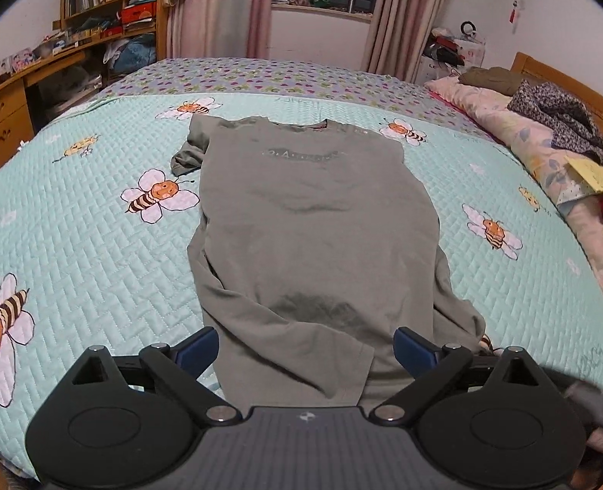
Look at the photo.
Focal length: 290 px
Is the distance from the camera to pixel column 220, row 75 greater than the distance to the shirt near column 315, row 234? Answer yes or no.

Yes.

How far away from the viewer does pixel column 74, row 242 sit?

Looks like 30.8cm.

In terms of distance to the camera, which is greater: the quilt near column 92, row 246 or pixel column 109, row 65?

The farther one is pixel column 109, row 65.

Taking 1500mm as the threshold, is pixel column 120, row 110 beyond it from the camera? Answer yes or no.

No.

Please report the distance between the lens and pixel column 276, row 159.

Around 49.3cm.

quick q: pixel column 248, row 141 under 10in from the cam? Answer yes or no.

No.

